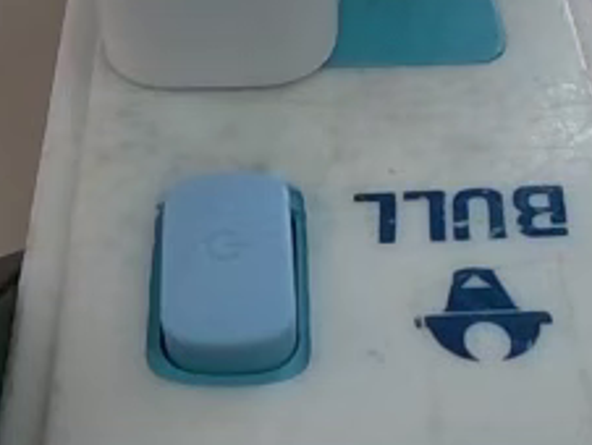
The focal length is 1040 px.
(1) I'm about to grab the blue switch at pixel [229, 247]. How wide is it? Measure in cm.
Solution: 1.1 centimetres
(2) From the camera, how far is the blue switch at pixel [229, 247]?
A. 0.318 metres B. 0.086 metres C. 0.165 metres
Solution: B
